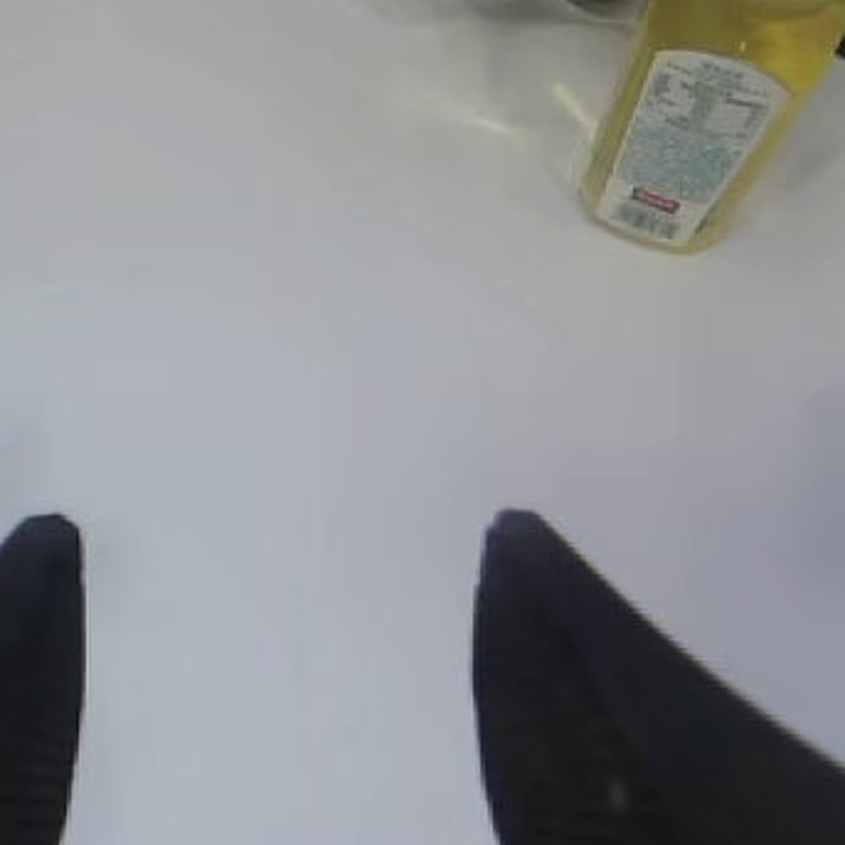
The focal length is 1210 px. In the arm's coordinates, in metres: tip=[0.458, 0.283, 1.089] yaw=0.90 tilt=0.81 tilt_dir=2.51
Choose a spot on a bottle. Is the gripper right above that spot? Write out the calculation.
Bottle: at (755, 3)
Going straight down, the gripper lands at: (292, 778)
Gap right in the picture ≈ 0.140 m
Gap up in the picture ≈ 0.211 m
Picture right, in the arm's axes = (cos(yaw), sin(yaw)) = (cos(0.90), sin(0.90)) = (0.622, 0.783)
Picture up, in the arm's axes = (-sin(yaw), cos(yaw)) = (-0.783, 0.622)
Move = gap right · picture right + gap up · picture up = 0.140 · (0.622, 0.783) + 0.211 · (-0.783, 0.622) = (-0.078, 0.241) m
New position = tip + move = (0.458, 0.283) + (-0.078, 0.241) = (0.380, 0.524) m
Length of the move = √((-0.078)² + 0.241²) = 0.253 m
Lined up (within 0.02 m)? 0.253 ≥ 0.02, so no
